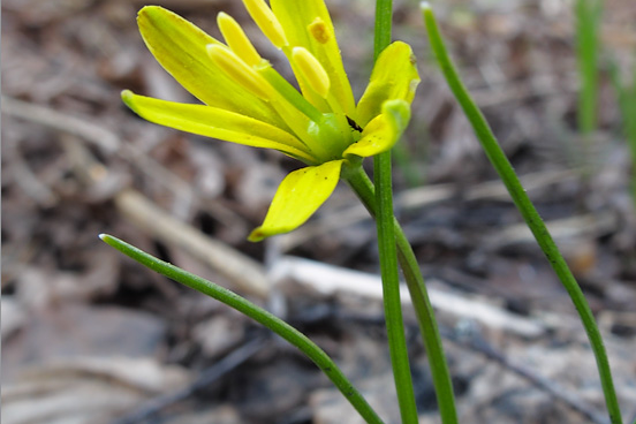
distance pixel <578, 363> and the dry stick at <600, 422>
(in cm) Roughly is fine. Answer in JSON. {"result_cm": 4}
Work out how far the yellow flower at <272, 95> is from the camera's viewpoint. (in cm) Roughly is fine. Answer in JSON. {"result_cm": 8}
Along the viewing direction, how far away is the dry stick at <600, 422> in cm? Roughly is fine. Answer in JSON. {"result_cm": 14}
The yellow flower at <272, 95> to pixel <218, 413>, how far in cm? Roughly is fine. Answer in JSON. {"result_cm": 11}
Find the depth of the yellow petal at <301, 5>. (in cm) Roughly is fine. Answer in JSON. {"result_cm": 9}
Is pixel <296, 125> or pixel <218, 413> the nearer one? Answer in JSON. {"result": "pixel <296, 125>"}
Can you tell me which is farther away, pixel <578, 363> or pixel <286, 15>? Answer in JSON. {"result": "pixel <578, 363>"}
